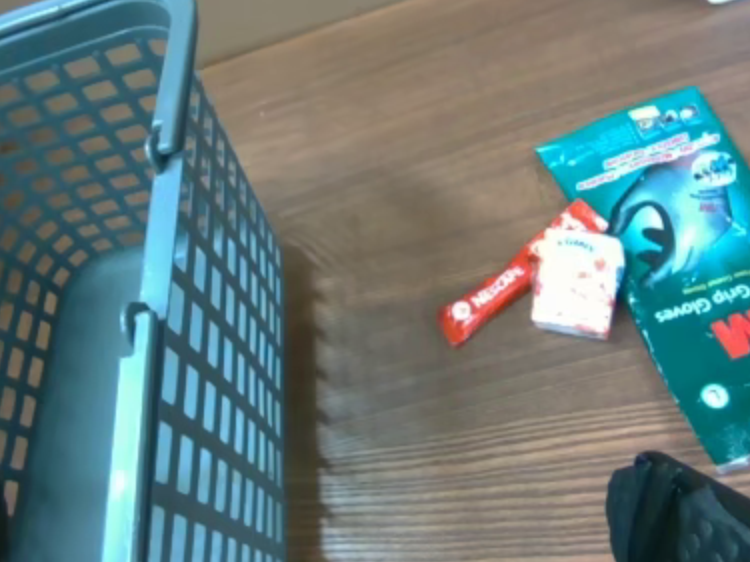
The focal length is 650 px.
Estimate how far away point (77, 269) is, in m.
0.660
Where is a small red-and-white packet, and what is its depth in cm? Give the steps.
Position in the image: (581, 271)
Edges: (569, 333), (585, 233)
Size in the image = √((585 − 569)² + (333 − 233)²) = 101 px
Physical size ≈ 7.7 cm
Depth = focal length × physical size ÷ size in the image = 650 × 7.7 ÷ 101 = 49.6 cm
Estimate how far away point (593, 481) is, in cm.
43.6
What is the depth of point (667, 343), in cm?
45.3
